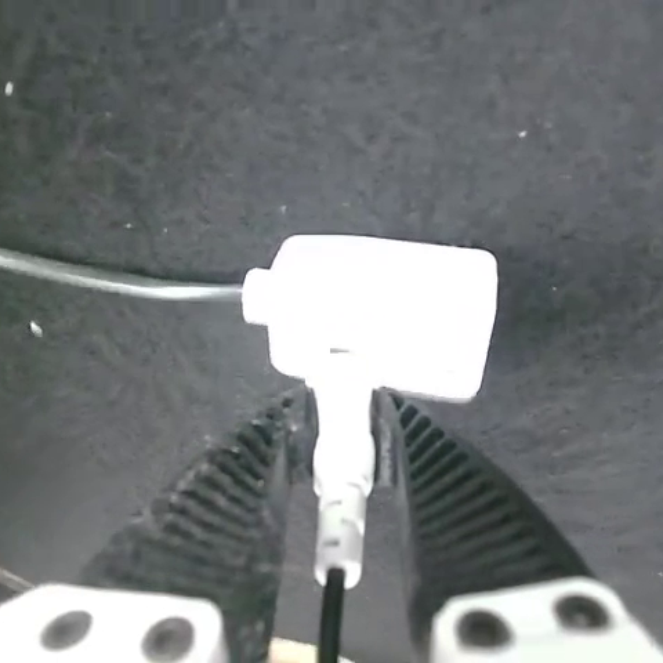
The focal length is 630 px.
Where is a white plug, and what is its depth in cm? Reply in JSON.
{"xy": [365, 314], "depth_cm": 13.3}
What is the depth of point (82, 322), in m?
0.163
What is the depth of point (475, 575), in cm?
8.3
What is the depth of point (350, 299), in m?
0.132
